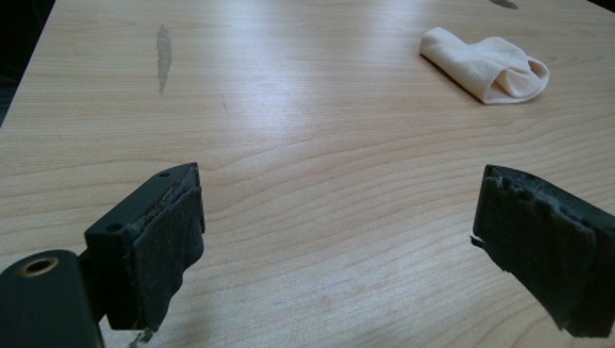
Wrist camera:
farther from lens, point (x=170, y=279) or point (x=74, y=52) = point (x=74, y=52)
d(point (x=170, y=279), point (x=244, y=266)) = 0.048 metres
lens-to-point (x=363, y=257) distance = 0.134 metres
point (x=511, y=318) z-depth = 0.126 metres
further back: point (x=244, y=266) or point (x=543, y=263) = point (x=244, y=266)
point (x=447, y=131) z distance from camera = 0.210 metres
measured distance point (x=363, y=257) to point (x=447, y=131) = 0.122 metres
